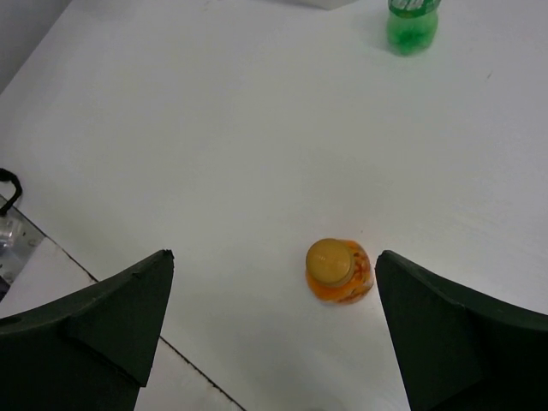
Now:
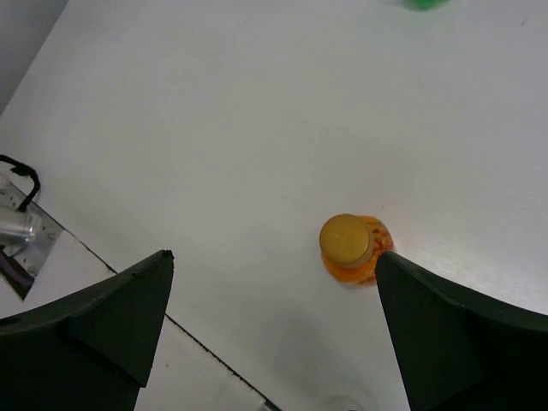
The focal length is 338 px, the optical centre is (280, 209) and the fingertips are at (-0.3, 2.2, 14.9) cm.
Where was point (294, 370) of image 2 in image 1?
[273, 383]
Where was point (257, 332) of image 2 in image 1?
[238, 346]
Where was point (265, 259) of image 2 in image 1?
[250, 275]
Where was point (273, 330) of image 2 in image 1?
[254, 344]
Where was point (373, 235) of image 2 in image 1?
[354, 259]
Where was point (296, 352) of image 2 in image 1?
[275, 366]
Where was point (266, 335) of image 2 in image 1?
[247, 348]
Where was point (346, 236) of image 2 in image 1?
[330, 258]
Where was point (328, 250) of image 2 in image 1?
[313, 270]
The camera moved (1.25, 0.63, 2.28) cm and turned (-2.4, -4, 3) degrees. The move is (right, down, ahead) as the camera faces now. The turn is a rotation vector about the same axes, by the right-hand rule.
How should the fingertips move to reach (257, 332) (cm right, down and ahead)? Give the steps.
In image 1: (238, 346)
Lens distortion: small
Corrected for the turn = (238, 346) rotated by (2.4, 4, -3) degrees = (269, 330)
Parallax in x = 269 - 257 = 12 px
Pixels from centre = 269 - 280 = -11 px
Depth = (focal length * move right - pixels from centre * move ahead) / parallax = (338 * 1.25 - (-11) * 2.28) / 12 = (422.5 - (-25.08)) / 12 = 447.58 / 12 = 37.3 cm
Right of the camera = (x - centre x) * depth / focal length = (257 - 280) * 37.3 / 338 = -2.5 cm
Down from the camera = (y - centre y) * depth / focal length = (332 - 209) * 37.3 / 338 = 13.6 cm
From the fingertips = (right, down, depth) - fingertips = (-2.5, 13.6, 37.3) - (-0.3, 2.2, 14.9) = (-2.2, 11.4, 22.4) cm
Would closing now pinch that exact spot? no
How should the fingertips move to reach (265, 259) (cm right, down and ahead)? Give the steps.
In image 1: (250, 275)
Lens distortion: small, but the point shifts too little to triangulate reliably
Depth by eye: about 39.5 cm
Right of the camera = (x - centre x) * depth / focal length = (265 - 280) * 39.5 / 338 = -1.8 cm
Down from the camera = (y - centre y) * depth / focal length = (259 - 209) * 39.5 / 338 = 5.8 cm
From the fingertips = (right, down, depth) - fingertips = (-1.8, 5.8, 39.5) - (-0.3, 2.2, 14.9) = (-1.5, 3.6, 24.6) cm
Would closing now pinch that exact spot? no
